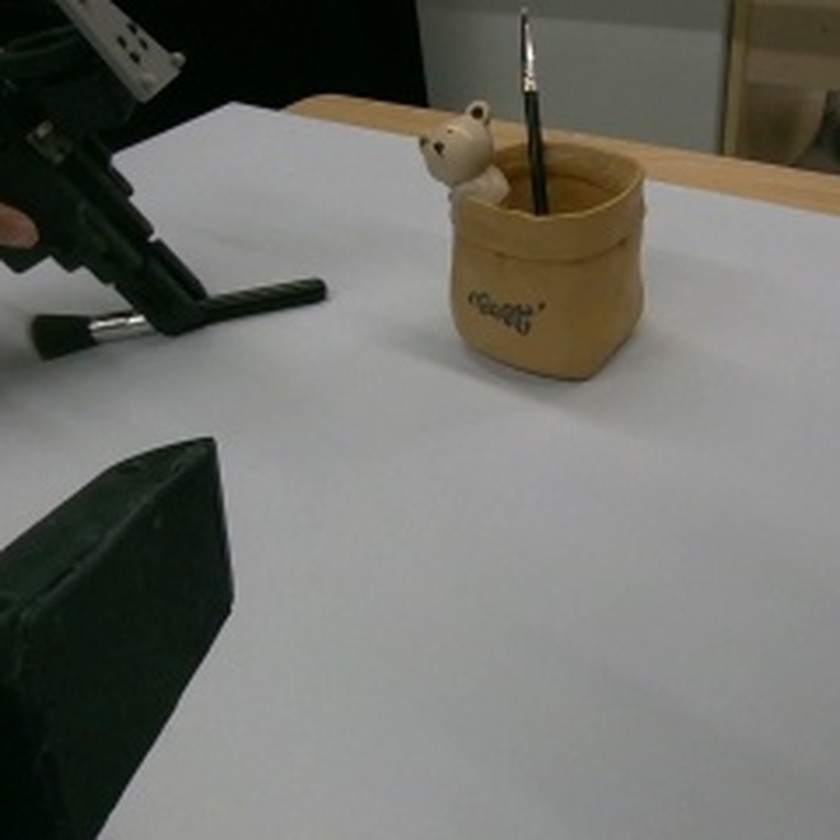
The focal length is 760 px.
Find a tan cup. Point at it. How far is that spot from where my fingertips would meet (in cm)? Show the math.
Where the fingertips would meet: at (562, 463), depth ≈ 11.2 cm
Tan cup: at (547, 274), depth ≈ 29.0 cm
Ahead = object depth - fingertip depth = 29.0 - 11.2 = 17.8 cm
Right of the fingertips ≈ 0.8 cm
Down from the fingertips ≈ -6.1 cm
Straight-line distance = √(ahead² + right² + down²) = √(17.8² + 0.8² + (-6.1)²) = 18.8 cm
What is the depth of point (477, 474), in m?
0.29
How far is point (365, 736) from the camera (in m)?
0.21
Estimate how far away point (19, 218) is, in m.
0.32
